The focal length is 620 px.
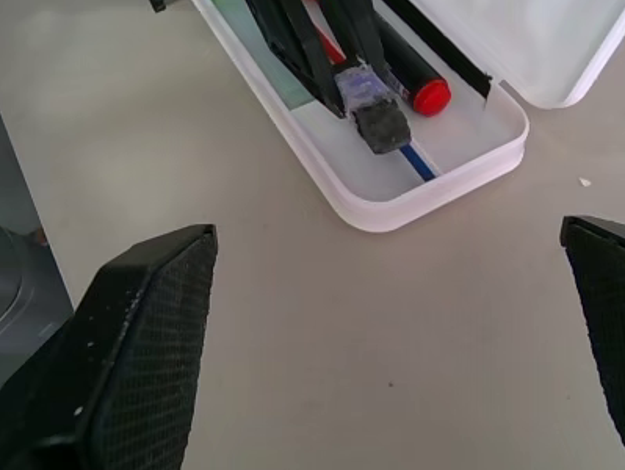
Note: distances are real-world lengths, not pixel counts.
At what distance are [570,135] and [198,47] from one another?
0.181m

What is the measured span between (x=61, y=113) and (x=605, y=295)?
0.261 metres

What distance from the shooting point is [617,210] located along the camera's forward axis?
0.237 meters

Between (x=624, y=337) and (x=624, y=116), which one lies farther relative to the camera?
(x=624, y=116)

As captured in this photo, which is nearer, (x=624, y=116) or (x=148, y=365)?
(x=148, y=365)

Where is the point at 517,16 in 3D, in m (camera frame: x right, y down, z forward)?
(0.085, -0.091, 0.246)

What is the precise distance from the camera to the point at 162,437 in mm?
77

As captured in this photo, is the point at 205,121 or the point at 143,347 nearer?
the point at 143,347

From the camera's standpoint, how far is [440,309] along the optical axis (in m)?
0.220

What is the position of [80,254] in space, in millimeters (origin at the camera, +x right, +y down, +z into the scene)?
(-89, 7, 244)

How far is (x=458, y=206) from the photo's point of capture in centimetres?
24.3

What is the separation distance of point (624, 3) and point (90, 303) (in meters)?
0.208

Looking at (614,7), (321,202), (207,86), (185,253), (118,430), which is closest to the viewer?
(118,430)

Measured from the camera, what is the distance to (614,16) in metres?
0.209

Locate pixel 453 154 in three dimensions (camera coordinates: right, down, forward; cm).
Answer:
(5.9, -3.4, 25.3)

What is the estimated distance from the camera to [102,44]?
31.0 cm

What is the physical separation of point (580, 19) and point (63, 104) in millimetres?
228

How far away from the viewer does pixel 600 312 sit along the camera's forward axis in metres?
0.090

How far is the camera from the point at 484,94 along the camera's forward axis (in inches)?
10.38

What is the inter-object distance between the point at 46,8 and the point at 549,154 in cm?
26.9

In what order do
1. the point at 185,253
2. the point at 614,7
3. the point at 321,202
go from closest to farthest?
the point at 185,253 → the point at 614,7 → the point at 321,202

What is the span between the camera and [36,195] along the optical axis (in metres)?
0.261
